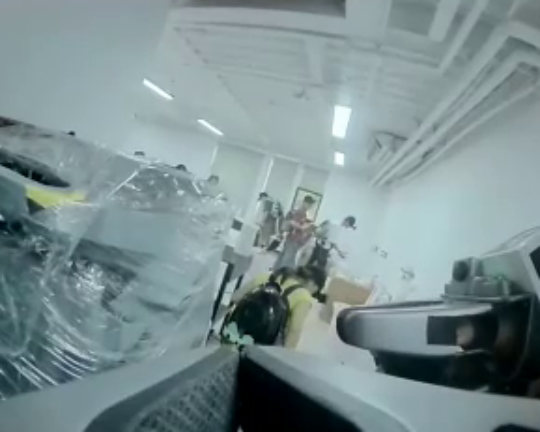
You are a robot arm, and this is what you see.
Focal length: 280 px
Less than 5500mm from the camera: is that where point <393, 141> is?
yes
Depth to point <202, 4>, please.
1871mm
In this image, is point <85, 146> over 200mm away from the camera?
yes
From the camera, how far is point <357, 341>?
185mm
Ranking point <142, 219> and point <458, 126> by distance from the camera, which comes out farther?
point <458, 126>
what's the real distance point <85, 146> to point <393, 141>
3966mm
